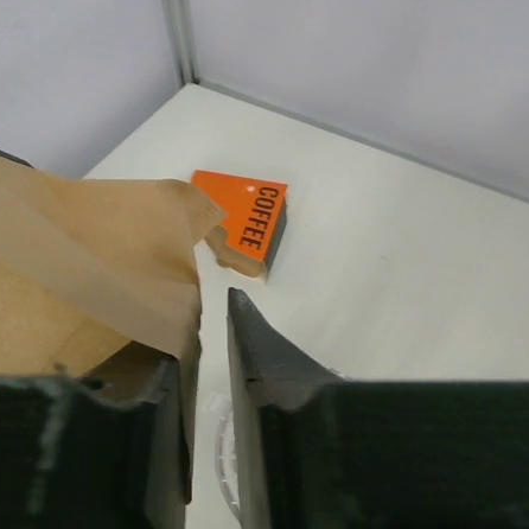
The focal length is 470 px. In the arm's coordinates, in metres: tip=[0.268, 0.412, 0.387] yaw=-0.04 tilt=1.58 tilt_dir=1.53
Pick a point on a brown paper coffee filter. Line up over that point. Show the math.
Brown paper coffee filter: pixel (63, 271)
Going straight down, the gripper lands at: (270, 511)
Error right in the image ≈ -0.033 m
Error up in the image ≈ -0.012 m, ignoring height (the point only appears above the landing spot because of the viewpoint)
Image right, in the arm's axes = (cos(yaw), sin(yaw)) = (cos(-0.04), sin(-0.04)) = (0.999, -0.040)
Image up, in the arm's axes = (-sin(yaw), cos(yaw)) = (0.040, 0.999)
Move = error right × image right + error up × image up = -0.033 × (0.999, -0.040) + (-0.012) × (0.040, 0.999) = (-0.033, -0.011) m
New position = tip + move = (0.268, 0.412) + (-0.033, -0.011) = (0.235, 0.401) m
Length of the move = √((-0.033)² + (-0.011)²) = 0.035 m
Lined up before the move (within 0.02 m)? 0.035 ≥ 0.02, so no
